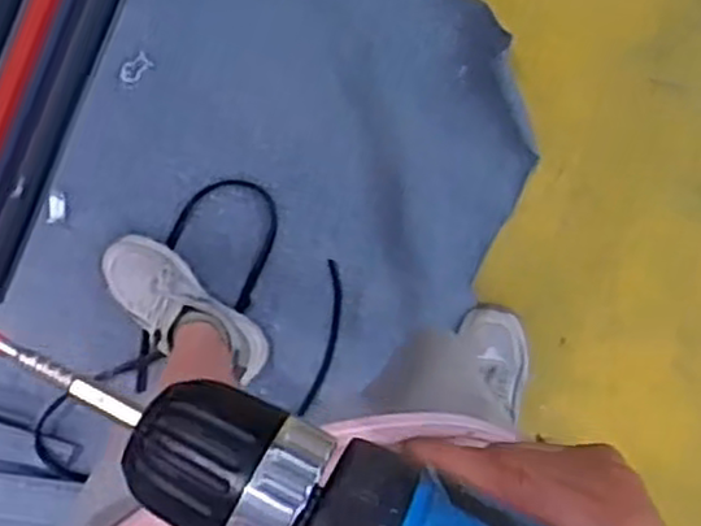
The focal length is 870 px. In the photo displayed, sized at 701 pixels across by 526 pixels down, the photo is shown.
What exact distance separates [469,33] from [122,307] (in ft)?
2.036

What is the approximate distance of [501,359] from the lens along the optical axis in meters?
1.238

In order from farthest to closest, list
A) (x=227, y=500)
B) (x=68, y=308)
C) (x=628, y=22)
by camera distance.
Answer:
(x=68, y=308)
(x=628, y=22)
(x=227, y=500)

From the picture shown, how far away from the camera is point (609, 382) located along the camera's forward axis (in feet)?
4.268

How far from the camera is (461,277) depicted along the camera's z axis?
1.264 m

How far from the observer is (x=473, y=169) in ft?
4.017

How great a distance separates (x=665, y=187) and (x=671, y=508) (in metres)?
0.489

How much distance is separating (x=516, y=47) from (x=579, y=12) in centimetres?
10.4

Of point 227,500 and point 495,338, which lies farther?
point 495,338

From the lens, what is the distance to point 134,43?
1.252 m

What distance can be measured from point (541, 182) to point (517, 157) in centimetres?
9.4

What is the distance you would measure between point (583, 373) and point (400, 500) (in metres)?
1.158

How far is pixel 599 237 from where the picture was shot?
50.12 inches

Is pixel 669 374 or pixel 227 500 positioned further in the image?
pixel 669 374

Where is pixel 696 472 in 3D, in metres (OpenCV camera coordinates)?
(0.517, 0.313, 1.269)

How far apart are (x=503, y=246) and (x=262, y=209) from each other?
364 mm

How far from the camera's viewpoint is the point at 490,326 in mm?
1258

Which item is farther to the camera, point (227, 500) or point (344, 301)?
point (344, 301)

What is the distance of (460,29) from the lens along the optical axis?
118.3cm

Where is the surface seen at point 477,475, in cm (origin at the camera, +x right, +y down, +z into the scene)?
(3.7, 6.2, 25.5)

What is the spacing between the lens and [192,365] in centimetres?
120.3

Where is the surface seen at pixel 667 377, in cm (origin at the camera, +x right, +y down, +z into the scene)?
(46.9, 17.0, 125.8)

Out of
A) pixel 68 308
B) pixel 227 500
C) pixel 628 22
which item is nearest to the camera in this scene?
pixel 227 500
